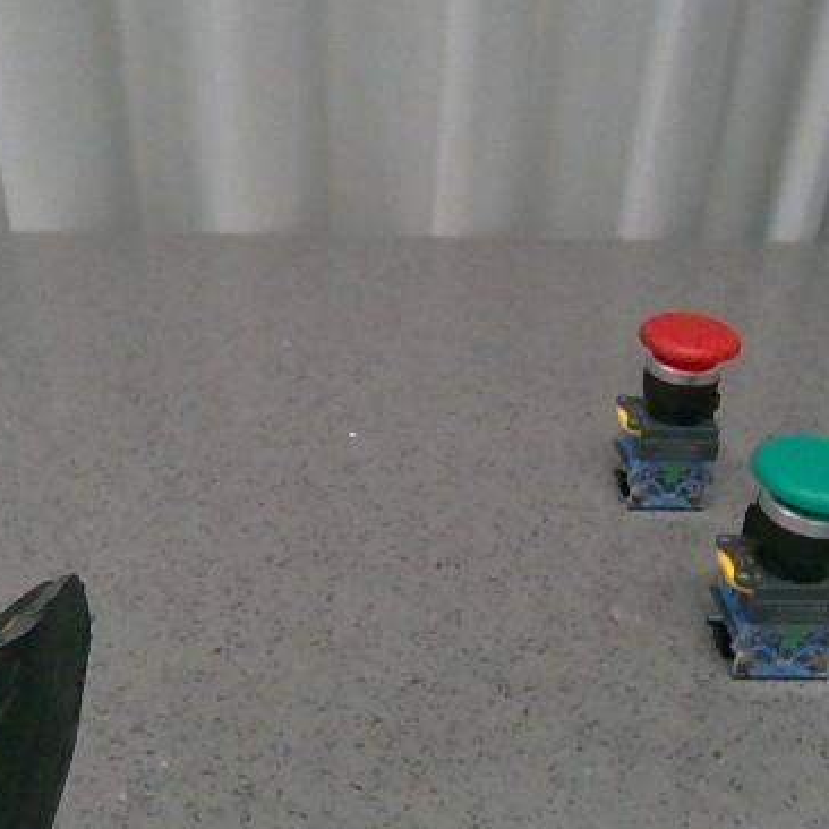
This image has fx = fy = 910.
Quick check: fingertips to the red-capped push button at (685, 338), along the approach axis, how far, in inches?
approx. 9.0 in
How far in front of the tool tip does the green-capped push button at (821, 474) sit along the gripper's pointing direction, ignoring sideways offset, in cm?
approx. 13.8 cm
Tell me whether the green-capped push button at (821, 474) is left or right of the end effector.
right
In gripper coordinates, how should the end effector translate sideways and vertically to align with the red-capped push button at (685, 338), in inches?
right by 4.4 in / down by 3.1 in
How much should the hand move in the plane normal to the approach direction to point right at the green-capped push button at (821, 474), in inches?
right by 4.9 in / down by 3.0 in
